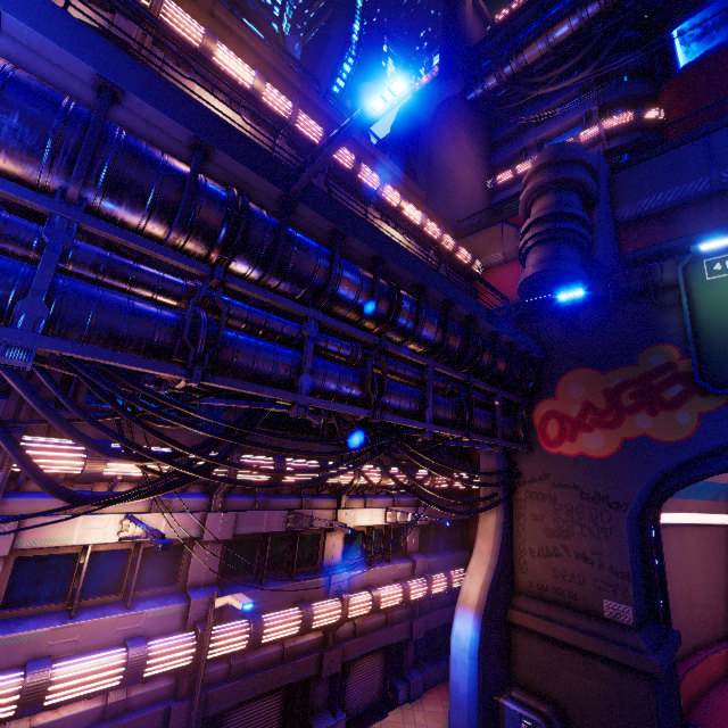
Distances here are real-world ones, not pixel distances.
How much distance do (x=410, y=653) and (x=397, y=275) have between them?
16.6 metres

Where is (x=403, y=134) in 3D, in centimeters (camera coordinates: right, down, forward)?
(289, -1685, 2677)

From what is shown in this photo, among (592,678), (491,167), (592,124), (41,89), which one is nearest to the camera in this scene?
(41,89)

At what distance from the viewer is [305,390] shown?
8.73 metres

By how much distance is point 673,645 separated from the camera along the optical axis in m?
13.9

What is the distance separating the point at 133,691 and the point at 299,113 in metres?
19.5

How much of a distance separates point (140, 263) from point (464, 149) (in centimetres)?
3327

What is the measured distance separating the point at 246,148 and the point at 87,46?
2.69 m

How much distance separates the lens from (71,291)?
6.07m

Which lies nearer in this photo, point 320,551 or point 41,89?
point 41,89

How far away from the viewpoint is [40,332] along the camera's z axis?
5500 mm

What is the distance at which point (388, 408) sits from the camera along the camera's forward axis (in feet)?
36.8

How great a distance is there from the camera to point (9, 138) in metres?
5.34

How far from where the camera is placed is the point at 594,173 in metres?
17.1

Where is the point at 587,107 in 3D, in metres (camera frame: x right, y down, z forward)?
(18.40, -21.12, 29.97)

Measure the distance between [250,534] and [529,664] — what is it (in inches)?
510

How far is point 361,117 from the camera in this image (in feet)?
22.1

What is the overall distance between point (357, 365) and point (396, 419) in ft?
6.59

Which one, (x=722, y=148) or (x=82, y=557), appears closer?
(x=82, y=557)

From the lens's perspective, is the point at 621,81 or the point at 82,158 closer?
the point at 82,158

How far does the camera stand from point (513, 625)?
1583 centimetres

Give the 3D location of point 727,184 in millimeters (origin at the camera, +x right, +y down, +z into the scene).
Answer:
(16084, -7929, 16109)

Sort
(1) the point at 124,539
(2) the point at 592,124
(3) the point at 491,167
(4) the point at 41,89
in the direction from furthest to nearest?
(3) the point at 491,167 → (2) the point at 592,124 → (1) the point at 124,539 → (4) the point at 41,89
